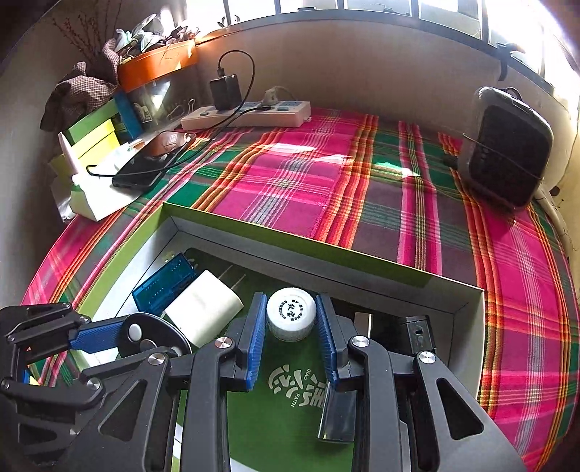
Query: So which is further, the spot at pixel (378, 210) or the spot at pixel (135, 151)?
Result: the spot at pixel (135, 151)
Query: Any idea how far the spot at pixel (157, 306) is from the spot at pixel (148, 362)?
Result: 0.081 m
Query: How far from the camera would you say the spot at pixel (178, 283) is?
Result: 0.139 m
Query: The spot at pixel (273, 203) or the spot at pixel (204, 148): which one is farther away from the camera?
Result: the spot at pixel (204, 148)
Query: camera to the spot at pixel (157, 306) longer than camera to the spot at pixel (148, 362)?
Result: yep
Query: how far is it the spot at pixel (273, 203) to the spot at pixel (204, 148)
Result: 0.188 m
